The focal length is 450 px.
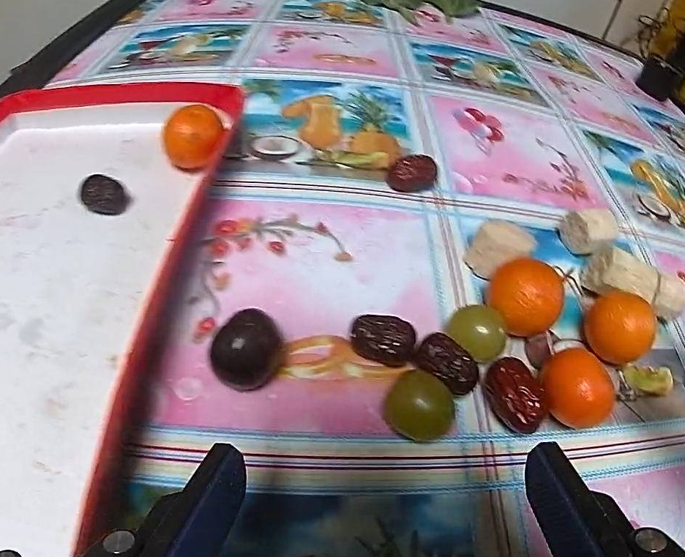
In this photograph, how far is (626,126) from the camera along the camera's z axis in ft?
1.27

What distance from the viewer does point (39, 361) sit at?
0.16m

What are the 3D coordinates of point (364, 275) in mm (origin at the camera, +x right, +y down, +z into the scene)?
(10, -1, 207)

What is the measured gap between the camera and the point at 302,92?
0.32m

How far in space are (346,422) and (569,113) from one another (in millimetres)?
366

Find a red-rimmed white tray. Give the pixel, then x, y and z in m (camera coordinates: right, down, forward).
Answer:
(5, 318), at (-0.157, 0.013, 0.166)

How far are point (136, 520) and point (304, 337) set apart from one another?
0.320ft

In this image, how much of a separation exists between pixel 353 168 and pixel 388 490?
0.598ft

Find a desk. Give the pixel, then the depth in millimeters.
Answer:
[552,157], 308 millimeters

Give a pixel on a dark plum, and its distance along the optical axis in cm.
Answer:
(246, 349), 15.2 cm

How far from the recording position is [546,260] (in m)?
0.23

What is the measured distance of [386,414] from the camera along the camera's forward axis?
5.97 inches

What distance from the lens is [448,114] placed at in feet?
1.06

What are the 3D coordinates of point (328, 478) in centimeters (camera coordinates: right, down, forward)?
(-0.6, 6.8, 14.5)

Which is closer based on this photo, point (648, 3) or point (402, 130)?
point (402, 130)

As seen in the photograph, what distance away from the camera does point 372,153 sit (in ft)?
0.90

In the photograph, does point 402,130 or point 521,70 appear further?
point 521,70

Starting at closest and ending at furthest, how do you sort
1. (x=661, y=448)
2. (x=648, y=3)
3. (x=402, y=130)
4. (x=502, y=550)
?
(x=502, y=550)
(x=661, y=448)
(x=402, y=130)
(x=648, y=3)

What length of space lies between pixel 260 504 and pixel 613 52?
0.80 meters

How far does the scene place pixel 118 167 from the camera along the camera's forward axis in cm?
23.9
